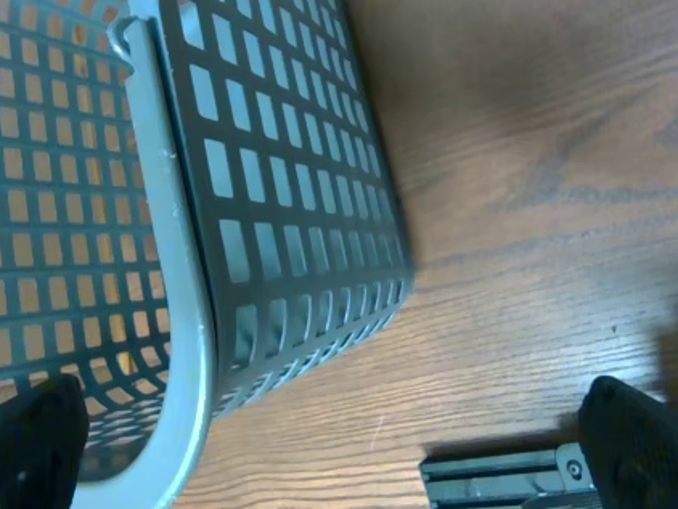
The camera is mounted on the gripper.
- How far are the tips of the gripper jaws from the basket at pixel 29,259?
- About 0.308 m from the basket at pixel 29,259.
